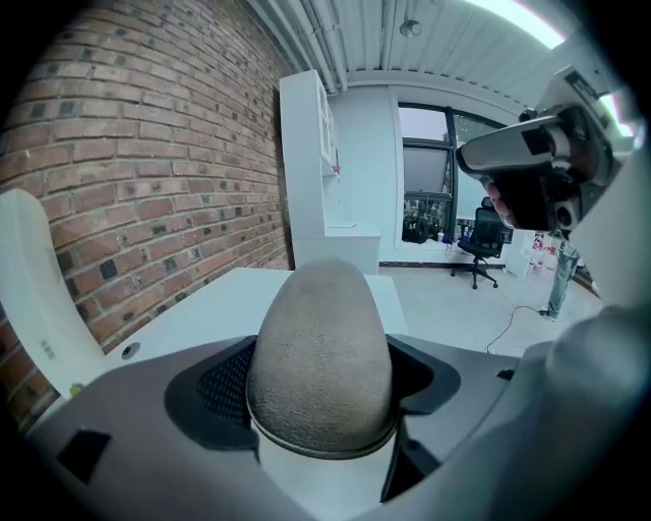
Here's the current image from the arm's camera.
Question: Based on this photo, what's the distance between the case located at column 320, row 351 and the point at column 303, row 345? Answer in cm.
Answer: About 1.0 cm apart.

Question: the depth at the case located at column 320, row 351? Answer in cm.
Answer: It's roughly 7.8 cm from the lens.

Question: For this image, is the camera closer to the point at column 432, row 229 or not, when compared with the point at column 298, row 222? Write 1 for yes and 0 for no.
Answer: 0

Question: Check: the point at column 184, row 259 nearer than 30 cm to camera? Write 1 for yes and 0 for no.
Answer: 0

